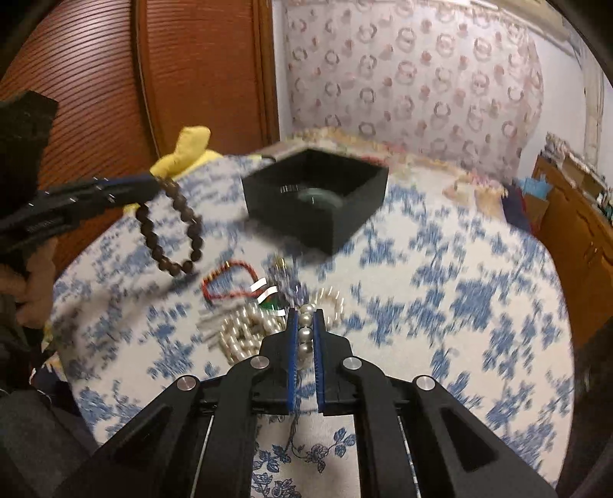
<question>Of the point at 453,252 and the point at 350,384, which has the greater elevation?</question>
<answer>point at 350,384</answer>
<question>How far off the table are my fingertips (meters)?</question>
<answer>0.051</answer>
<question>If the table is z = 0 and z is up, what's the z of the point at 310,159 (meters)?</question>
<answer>0.040</answer>
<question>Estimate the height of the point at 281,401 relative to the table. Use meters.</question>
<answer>0.089</answer>
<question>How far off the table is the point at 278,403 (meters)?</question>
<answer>0.089</answer>
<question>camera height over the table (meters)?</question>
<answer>0.168</answer>
